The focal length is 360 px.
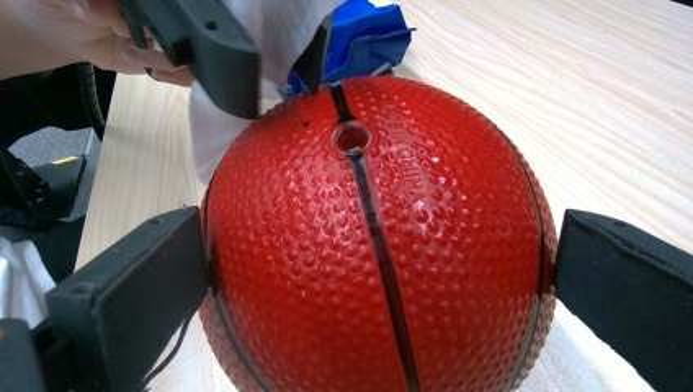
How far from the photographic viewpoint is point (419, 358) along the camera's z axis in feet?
0.24

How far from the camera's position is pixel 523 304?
3.15 inches

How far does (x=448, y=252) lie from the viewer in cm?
7.2

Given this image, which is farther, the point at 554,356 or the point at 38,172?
the point at 38,172

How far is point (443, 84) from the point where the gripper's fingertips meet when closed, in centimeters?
24.5

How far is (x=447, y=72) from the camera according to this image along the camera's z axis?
13.08 inches

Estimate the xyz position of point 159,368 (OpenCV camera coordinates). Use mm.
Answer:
(-91, 84, 171)

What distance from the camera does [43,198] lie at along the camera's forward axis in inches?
46.32

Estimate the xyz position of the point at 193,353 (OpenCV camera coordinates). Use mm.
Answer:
(-76, 79, 177)

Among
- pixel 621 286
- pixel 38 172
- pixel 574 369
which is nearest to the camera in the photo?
pixel 621 286

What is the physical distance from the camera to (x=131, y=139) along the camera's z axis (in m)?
0.31

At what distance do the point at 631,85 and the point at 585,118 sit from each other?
2.61 inches

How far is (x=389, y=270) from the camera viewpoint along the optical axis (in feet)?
0.23

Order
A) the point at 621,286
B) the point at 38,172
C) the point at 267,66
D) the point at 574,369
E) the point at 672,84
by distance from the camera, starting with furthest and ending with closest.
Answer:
1. the point at 38,172
2. the point at 672,84
3. the point at 574,369
4. the point at 267,66
5. the point at 621,286

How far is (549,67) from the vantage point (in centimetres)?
32.1

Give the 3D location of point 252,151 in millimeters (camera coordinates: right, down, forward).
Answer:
(-23, -11, 87)

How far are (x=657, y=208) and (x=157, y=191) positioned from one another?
1.072 feet

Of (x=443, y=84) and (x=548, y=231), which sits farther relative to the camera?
(x=443, y=84)

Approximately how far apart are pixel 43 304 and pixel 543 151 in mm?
375

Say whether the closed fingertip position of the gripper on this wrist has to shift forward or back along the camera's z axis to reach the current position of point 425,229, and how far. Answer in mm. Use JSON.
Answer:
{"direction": "back", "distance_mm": 40}

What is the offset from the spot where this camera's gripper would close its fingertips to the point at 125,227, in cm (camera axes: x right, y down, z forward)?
(-15.8, 1.5, 12.7)

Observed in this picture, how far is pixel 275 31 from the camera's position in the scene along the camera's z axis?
98 millimetres

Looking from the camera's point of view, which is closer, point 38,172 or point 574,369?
point 574,369

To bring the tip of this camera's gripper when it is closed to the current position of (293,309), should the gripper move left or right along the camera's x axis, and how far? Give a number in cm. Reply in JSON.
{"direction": "left", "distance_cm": 2.0}

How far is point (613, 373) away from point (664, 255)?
0.412 feet

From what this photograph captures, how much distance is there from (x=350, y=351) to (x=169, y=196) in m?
0.23

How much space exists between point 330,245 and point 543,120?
10.31 inches
